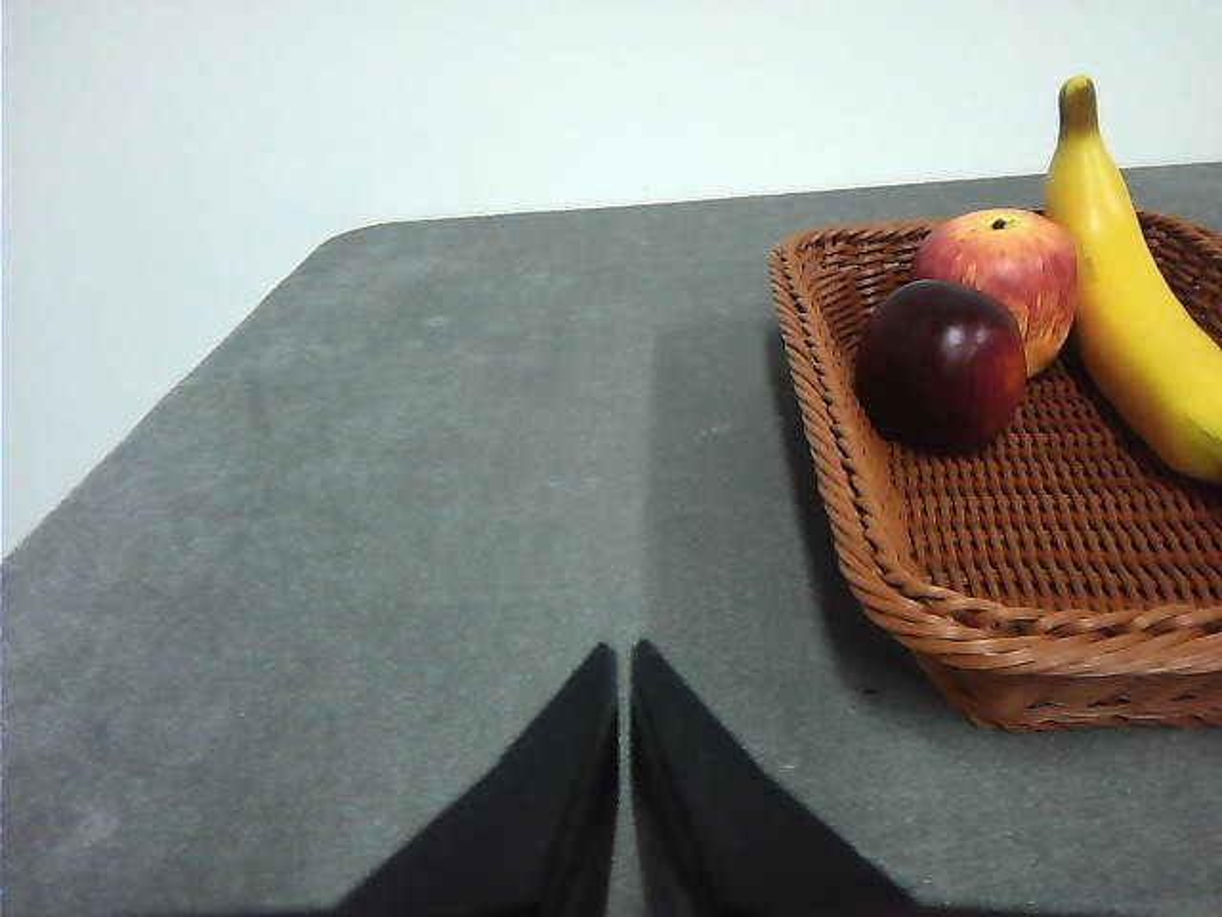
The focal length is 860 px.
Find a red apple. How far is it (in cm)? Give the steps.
Location: (1012, 253)
Endpoints: (951, 220), (1071, 324)
Size in pixels = √((1071 − 951)² + (324 − 220)²) = 159 px
True size ≈ 6.6 cm
Depth = focal length × true size ÷ size in pixels = 860 × 6.6 ÷ 159 = 35.7 cm
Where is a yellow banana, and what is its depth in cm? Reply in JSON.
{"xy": [1156, 363], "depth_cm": 32.6}
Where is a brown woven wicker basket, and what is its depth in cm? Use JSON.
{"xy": [1045, 564], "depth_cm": 29.2}
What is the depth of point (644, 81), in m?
0.66
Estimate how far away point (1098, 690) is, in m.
0.23
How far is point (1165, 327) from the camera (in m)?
0.34
